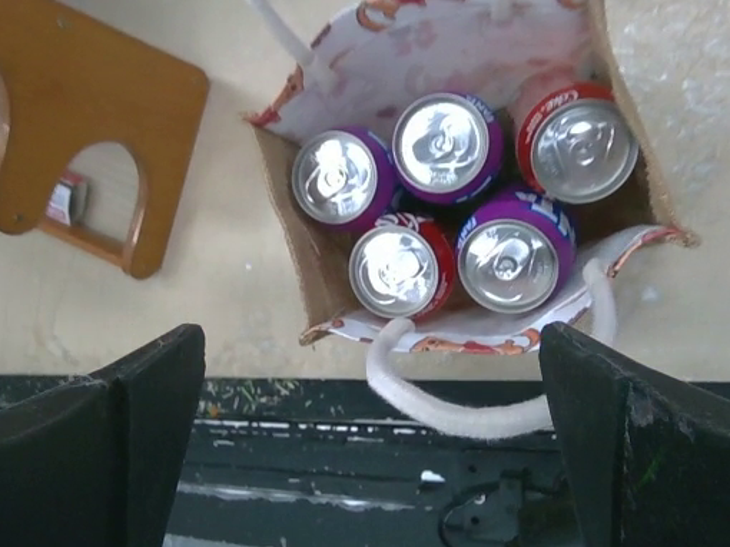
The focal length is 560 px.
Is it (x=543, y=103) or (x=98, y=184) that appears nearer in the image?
(x=543, y=103)

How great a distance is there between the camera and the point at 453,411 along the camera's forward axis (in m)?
0.187

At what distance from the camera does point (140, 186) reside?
0.469 m

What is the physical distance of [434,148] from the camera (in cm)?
31.5

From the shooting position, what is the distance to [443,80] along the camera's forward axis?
0.367m

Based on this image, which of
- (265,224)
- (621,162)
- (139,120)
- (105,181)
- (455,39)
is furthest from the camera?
(105,181)

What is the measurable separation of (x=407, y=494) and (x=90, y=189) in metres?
0.401

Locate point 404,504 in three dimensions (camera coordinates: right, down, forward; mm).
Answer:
(32, 185, 449)

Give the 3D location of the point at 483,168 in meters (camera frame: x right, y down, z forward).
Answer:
(0.065, -0.058, 0.308)

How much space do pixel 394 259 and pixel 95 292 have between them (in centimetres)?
36.1

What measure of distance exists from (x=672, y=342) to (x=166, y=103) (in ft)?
1.384

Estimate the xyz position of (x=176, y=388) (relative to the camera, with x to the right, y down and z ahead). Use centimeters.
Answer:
(-4.3, 2.6, 12.8)

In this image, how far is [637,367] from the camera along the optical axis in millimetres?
108

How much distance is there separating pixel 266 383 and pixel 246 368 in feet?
0.074

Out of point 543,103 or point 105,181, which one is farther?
point 105,181

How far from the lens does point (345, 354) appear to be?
1.526ft

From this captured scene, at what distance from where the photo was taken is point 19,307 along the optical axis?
58.5cm

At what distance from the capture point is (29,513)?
7.5 cm

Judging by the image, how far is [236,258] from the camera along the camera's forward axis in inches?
19.50

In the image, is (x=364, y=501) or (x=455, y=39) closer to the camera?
(x=455, y=39)

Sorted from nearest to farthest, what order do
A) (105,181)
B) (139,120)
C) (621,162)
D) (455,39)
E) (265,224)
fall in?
(621,162)
(455,39)
(139,120)
(265,224)
(105,181)

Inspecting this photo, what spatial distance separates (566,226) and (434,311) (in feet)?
0.305

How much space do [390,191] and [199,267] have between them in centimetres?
24.1
